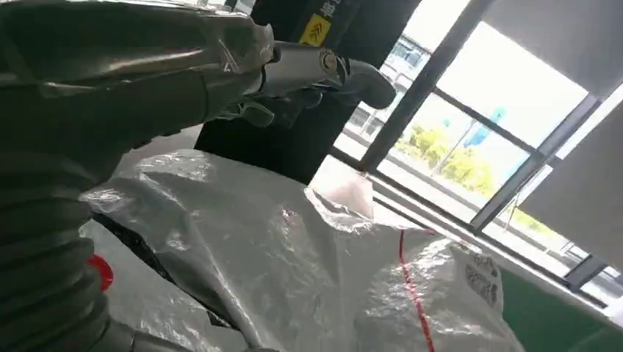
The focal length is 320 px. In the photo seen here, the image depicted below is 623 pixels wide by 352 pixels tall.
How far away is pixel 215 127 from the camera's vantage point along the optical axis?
386 millimetres

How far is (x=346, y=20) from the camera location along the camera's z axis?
0.327 m

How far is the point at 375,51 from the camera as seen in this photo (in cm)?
33.7

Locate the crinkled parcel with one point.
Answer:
[294,250]
